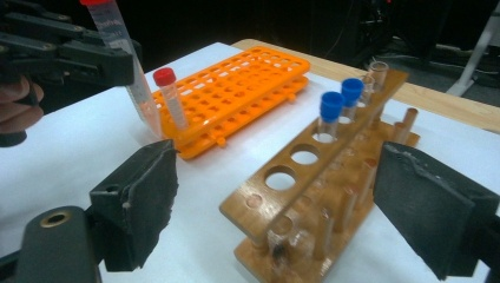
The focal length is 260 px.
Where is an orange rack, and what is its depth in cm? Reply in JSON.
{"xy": [230, 92], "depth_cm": 35.1}
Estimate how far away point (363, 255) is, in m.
0.217
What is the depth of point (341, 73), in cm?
49.2
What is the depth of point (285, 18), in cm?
154.3
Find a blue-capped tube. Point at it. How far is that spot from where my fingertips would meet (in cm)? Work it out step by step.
Where the fingertips would meet: at (269, 156), depth ≈ 11.2 cm
Blue-capped tube: at (331, 98), depth ≈ 18.3 cm
Ahead = object depth - fingertip depth = 18.3 - 11.2 = 7.1 cm
Right of the fingertips ≈ 5.0 cm
Down from the fingertips ≈ -3.7 cm
Total distance = √(ahead² + right² + down²) = √(7.1² + 5.0² + (-3.7)²) = 9.4 cm
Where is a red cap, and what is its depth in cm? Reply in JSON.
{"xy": [164, 76], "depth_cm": 24.8}
